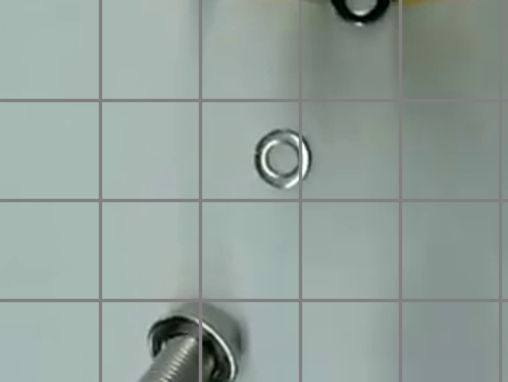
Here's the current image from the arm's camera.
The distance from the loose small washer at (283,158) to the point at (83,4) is 10.9 centimetres.
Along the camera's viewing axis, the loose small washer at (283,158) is 13.4 centimetres out.
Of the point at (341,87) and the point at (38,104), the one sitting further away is the point at (38,104).
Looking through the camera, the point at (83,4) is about 14.6 centimetres away.
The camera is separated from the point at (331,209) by 13.3 centimetres.
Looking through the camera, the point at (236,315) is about 15.3 centimetres away.
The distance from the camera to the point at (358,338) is 14.1 centimetres.
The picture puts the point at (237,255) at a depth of 14.7 centimetres.
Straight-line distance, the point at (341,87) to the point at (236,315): 9.4 centimetres.
